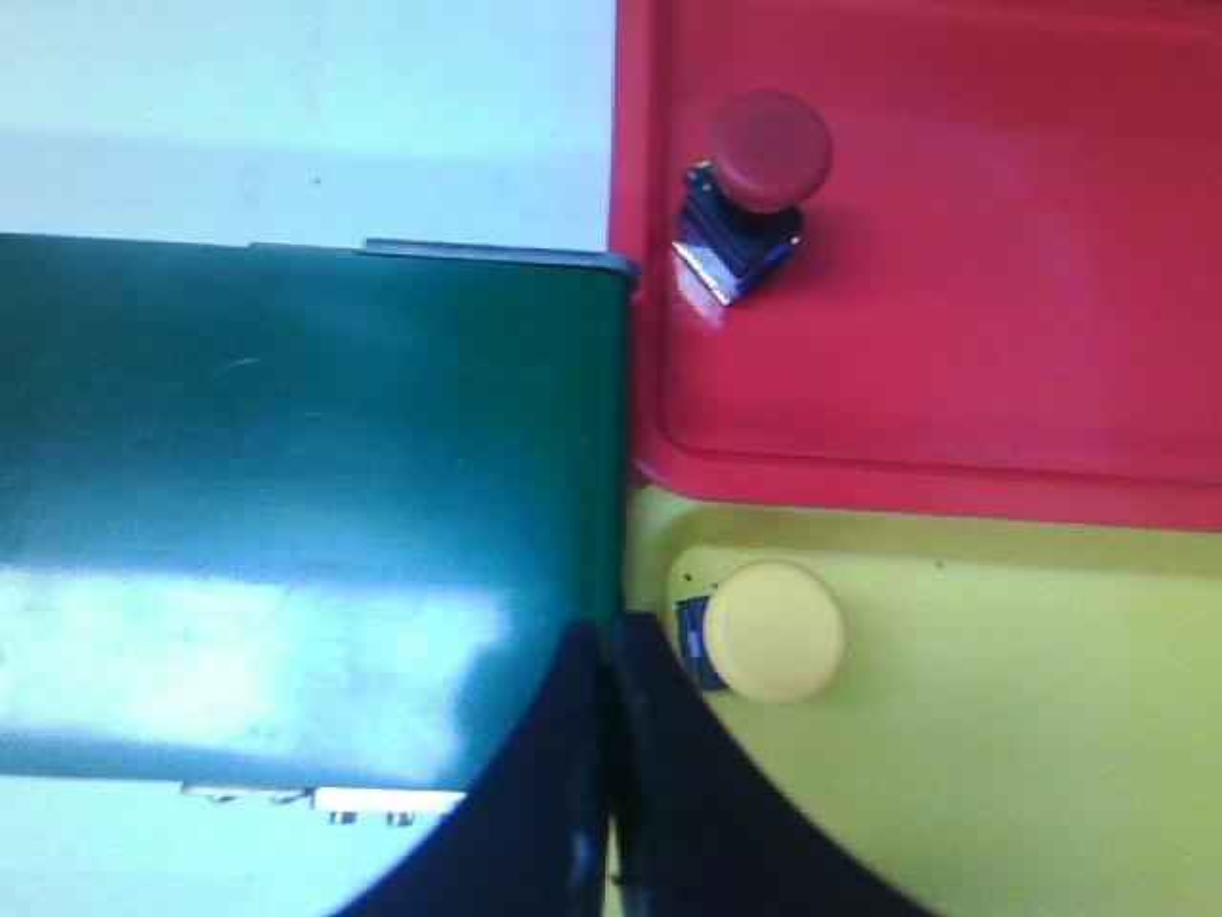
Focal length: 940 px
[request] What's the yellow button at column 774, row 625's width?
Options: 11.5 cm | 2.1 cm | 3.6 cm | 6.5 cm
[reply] 3.6 cm
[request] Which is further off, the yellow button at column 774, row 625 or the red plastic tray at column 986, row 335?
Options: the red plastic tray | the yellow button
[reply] the red plastic tray
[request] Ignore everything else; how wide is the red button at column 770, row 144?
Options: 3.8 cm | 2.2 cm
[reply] 3.8 cm
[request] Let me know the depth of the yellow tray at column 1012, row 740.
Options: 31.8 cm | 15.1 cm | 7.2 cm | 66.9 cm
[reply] 31.8 cm
